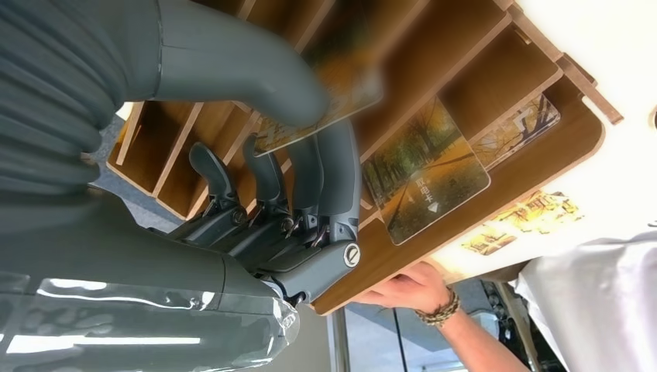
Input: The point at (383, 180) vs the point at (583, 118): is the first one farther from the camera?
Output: yes
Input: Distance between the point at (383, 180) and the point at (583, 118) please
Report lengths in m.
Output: 0.104 meters
